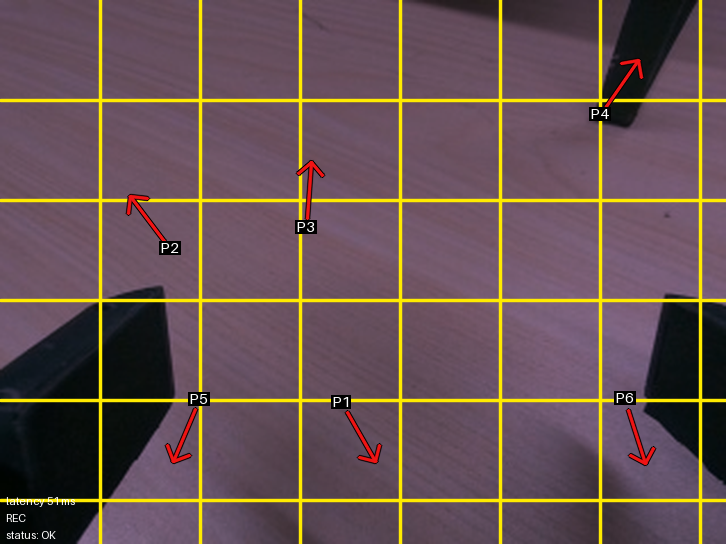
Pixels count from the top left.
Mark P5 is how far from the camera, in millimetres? 126 millimeters
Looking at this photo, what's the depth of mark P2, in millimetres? 192 millimeters
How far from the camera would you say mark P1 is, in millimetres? 122 millimeters
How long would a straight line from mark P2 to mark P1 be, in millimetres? 140 millimeters
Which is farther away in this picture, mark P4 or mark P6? mark P4
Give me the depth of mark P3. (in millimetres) 200 millimeters
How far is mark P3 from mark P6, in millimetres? 151 millimeters
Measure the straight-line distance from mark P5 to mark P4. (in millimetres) 202 millimeters
